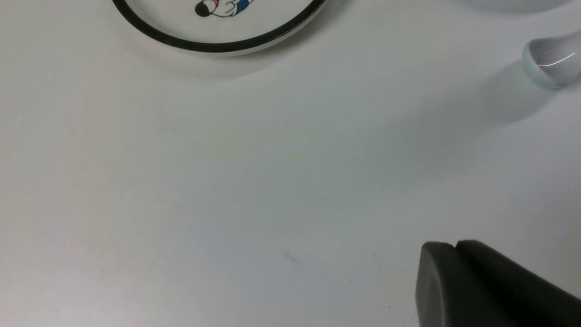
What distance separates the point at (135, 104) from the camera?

0.31m

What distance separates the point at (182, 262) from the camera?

0.27m

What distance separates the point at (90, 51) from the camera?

0.32m

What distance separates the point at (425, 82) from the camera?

0.31m

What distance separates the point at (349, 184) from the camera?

0.28m

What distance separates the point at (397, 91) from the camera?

0.30m

